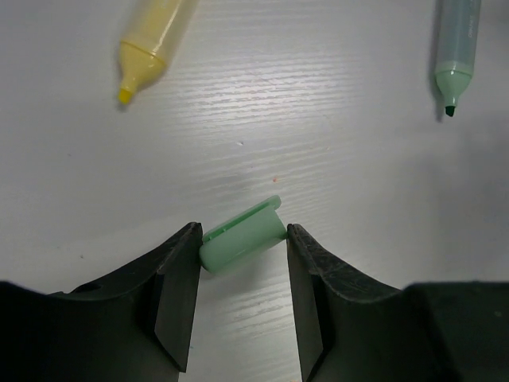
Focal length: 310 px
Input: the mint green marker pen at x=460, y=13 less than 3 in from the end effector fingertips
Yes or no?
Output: No.
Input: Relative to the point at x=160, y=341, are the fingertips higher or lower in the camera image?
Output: Higher.
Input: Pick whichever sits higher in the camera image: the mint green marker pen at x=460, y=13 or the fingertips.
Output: The mint green marker pen at x=460, y=13.
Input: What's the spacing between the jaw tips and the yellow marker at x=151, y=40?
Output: 9.9 cm.
